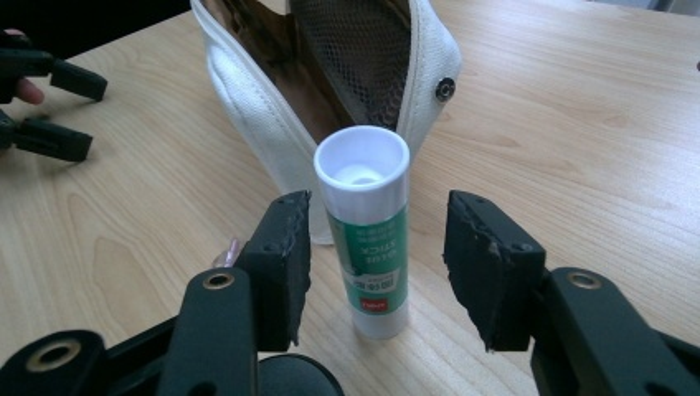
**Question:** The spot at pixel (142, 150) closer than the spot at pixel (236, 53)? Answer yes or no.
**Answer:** no

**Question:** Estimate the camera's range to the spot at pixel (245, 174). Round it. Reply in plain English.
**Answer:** Looks like 10 in.

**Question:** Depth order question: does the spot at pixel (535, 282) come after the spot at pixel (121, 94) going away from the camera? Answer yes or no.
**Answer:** no

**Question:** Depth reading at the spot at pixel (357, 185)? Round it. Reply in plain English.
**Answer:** Close to 4 in.

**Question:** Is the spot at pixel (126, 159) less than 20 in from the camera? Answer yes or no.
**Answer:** yes

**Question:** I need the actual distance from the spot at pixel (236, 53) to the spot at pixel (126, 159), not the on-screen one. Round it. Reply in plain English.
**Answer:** It comes to 7 in.

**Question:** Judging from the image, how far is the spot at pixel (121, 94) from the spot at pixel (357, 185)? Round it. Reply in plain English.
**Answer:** About 14 in, straight-line.

